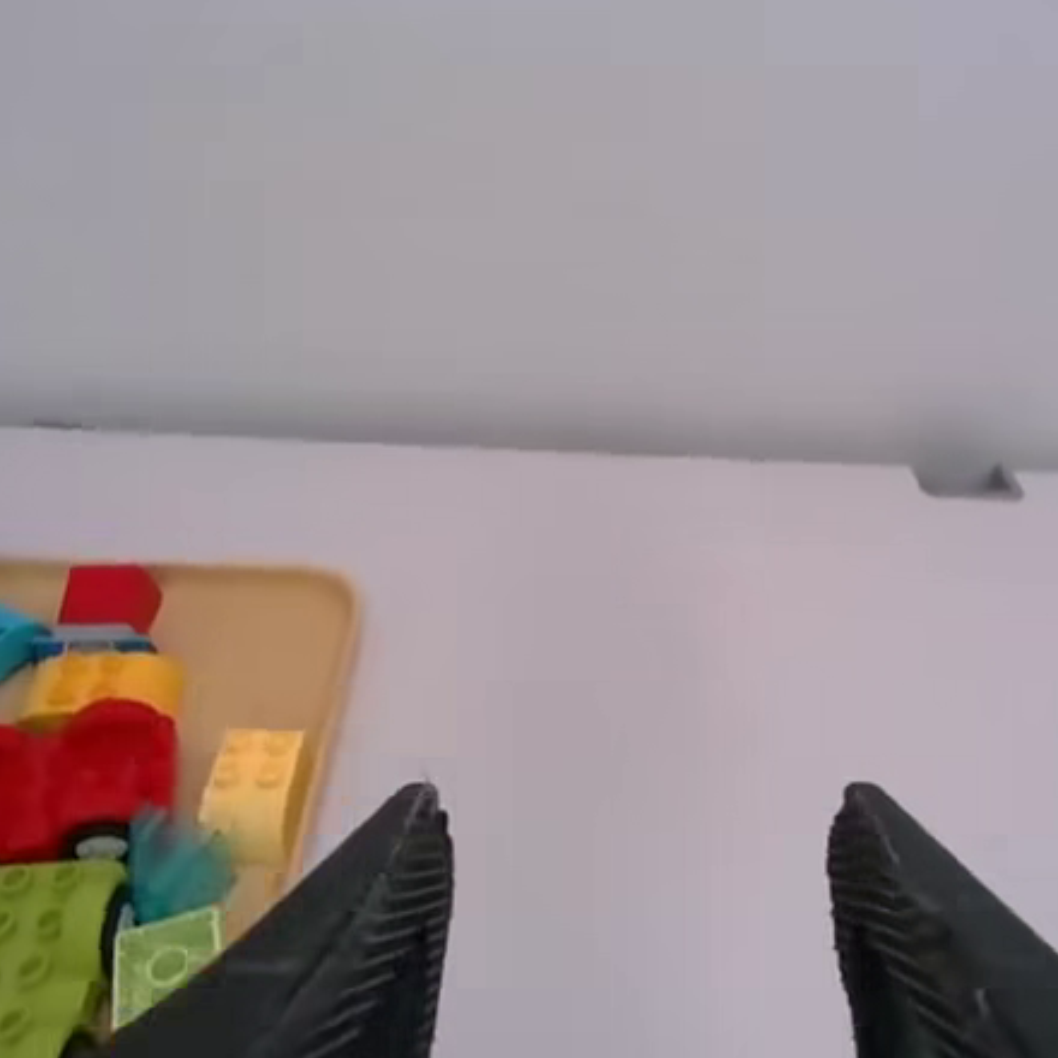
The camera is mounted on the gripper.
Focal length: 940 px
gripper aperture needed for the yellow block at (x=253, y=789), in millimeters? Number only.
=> 36
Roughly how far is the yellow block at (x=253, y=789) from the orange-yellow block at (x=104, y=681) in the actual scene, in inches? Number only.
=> 3.5
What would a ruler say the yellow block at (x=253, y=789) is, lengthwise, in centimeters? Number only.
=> 5.3
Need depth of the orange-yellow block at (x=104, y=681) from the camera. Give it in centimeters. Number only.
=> 39.1
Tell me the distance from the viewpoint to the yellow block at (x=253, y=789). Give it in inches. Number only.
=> 14.2
